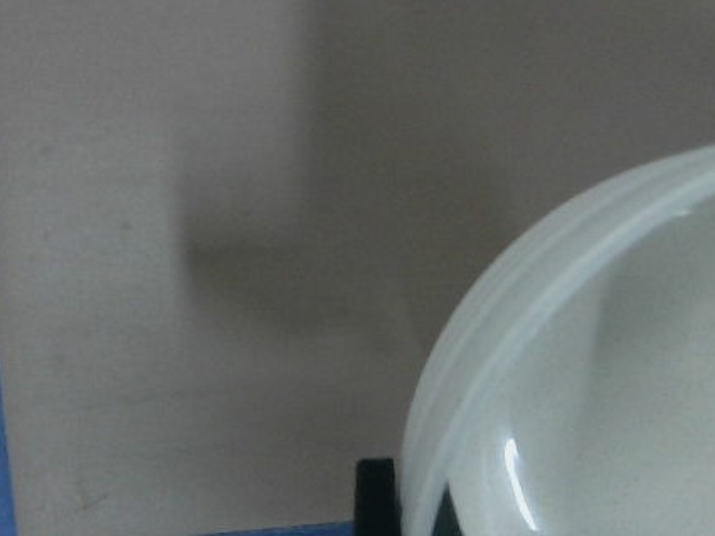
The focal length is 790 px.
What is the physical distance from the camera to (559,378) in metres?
0.194

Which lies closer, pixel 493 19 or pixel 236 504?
pixel 493 19

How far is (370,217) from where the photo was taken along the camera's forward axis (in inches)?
9.38

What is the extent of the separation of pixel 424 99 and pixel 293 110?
0.128 ft

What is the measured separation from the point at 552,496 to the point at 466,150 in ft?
0.330

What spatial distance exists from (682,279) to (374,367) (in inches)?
3.89

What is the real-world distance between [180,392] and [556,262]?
130mm

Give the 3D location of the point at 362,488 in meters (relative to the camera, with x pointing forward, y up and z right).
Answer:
(0.142, -0.039, 0.001)

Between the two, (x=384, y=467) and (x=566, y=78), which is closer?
(x=384, y=467)

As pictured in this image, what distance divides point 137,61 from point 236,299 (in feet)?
0.247

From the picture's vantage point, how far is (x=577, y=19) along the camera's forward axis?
0.231 m

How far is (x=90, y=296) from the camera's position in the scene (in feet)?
0.758

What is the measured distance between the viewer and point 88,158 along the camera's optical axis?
0.723 ft

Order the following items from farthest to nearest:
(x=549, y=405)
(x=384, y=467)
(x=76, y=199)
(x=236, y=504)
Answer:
(x=236, y=504) > (x=76, y=199) > (x=549, y=405) > (x=384, y=467)

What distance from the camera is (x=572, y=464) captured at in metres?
0.200

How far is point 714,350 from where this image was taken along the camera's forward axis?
7.76 inches

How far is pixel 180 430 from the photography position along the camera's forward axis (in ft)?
0.808

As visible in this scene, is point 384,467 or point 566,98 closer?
point 384,467

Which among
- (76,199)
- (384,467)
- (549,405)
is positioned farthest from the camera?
(76,199)

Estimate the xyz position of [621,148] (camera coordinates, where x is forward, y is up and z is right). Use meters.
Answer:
(0.244, 0.037, 0.082)

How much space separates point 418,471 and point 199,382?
117mm

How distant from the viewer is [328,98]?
226 mm

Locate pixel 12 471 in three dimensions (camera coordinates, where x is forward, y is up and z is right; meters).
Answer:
(0.241, -0.062, -0.105)
